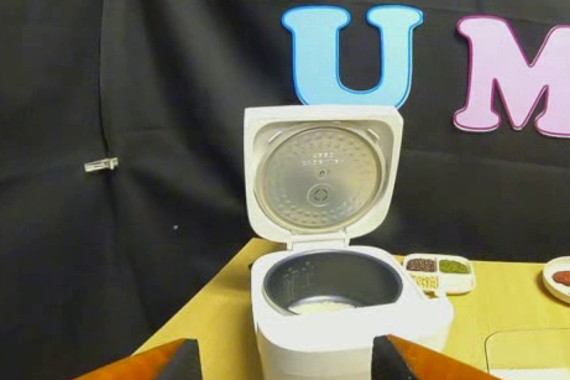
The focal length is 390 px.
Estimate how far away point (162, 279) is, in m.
1.099
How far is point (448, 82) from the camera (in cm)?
82.6
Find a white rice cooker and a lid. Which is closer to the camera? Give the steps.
White rice cooker: at (336, 296), depth ≈ 63.0 cm
Lid: at (320, 147), depth ≈ 57.3 cm
Comparison: 57.3 < 63.0
Closer to the camera: lid
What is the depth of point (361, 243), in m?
0.970
